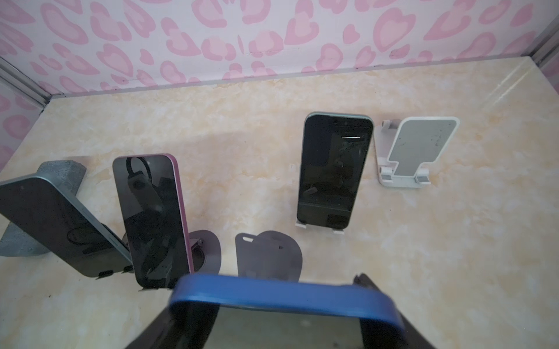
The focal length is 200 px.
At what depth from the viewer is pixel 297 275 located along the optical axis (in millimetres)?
273

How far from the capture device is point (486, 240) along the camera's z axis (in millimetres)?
262

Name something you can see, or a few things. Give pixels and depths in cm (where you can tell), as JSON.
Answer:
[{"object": "blue-edged phone", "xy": [284, 294]}, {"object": "white stand", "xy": [423, 142], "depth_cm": 25.6}]

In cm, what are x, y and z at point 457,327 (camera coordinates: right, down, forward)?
(21.1, 16.7, 22.8)

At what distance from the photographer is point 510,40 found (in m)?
0.388

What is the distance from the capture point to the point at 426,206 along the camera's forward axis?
289mm

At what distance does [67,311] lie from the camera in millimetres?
292

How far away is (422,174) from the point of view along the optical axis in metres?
0.293

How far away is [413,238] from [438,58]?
1.270ft

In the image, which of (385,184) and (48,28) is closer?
(385,184)

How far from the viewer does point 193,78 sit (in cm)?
49.4

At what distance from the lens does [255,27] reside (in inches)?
15.41

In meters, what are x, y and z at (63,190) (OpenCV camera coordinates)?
(-0.214, 0.015, 0.195)

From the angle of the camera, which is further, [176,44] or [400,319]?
[176,44]

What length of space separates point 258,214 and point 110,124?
0.414m

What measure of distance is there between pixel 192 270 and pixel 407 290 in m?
0.268

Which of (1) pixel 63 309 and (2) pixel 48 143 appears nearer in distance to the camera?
(1) pixel 63 309

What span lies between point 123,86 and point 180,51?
21.5 cm
